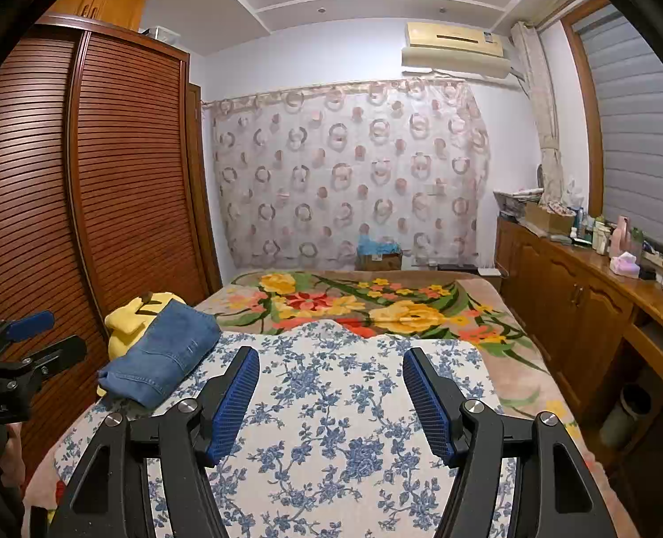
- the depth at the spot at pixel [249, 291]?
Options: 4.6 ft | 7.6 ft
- 4.6 ft
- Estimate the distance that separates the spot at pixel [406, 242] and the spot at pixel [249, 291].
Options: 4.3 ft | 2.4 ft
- 4.3 ft
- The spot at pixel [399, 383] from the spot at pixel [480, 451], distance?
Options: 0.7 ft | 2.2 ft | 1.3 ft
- 1.3 ft
